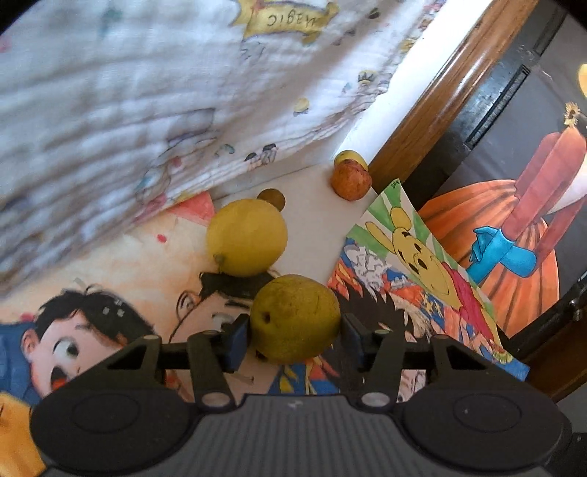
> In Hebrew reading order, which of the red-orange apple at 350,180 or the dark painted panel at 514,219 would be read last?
the red-orange apple
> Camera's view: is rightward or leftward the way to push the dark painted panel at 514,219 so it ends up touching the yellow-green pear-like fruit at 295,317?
leftward
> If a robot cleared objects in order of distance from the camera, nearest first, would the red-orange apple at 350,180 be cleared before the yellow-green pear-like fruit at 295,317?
no
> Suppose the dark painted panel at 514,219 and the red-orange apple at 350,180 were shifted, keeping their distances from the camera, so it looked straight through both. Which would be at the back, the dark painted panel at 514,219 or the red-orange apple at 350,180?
the dark painted panel
